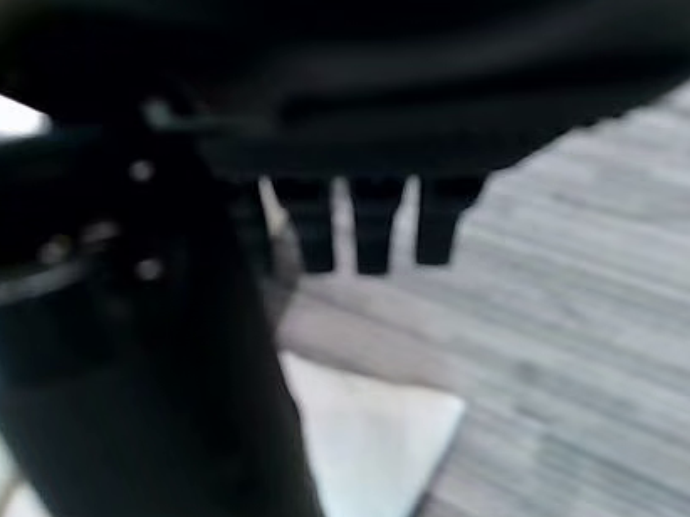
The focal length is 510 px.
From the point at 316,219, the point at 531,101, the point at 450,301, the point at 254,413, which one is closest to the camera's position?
the point at 531,101

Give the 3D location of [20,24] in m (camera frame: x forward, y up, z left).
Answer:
(0.049, 0.022, 0.030)

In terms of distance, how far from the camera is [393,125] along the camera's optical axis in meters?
0.064

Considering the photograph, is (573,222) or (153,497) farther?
(573,222)

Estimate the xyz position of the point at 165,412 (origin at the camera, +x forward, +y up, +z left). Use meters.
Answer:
(0.073, -0.022, 0.026)

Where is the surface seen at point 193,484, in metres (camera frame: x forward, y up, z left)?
(0.081, -0.036, 0.024)

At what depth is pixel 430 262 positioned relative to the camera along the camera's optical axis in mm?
148

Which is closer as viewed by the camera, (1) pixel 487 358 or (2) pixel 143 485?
(2) pixel 143 485

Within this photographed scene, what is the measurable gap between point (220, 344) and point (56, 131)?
3.6 centimetres

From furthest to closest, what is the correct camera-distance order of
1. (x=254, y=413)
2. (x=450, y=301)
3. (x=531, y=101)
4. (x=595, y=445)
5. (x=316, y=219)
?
(x=450, y=301), (x=595, y=445), (x=316, y=219), (x=254, y=413), (x=531, y=101)

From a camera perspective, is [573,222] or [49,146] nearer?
[49,146]

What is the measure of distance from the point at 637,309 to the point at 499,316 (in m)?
0.154

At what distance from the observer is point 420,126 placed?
0.211 feet

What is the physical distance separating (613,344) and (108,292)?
0.610 metres

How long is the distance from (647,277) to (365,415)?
37.1 centimetres

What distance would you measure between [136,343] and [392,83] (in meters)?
0.046

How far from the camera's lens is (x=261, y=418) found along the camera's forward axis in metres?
0.088

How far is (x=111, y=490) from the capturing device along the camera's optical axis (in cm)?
7.7

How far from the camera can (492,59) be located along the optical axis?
2.13 inches

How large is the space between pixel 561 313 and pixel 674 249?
14.8cm

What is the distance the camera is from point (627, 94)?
0.199 ft

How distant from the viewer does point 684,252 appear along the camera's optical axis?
1.877 ft

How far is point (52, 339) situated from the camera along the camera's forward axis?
64mm
